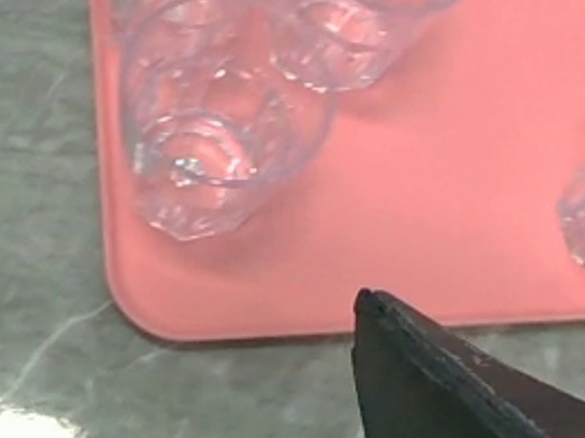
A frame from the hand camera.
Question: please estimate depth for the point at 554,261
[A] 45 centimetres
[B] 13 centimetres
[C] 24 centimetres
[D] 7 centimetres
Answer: A

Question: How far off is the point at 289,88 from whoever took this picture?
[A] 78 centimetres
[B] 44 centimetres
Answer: B

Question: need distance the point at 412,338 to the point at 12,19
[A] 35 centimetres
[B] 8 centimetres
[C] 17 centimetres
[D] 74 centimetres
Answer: A

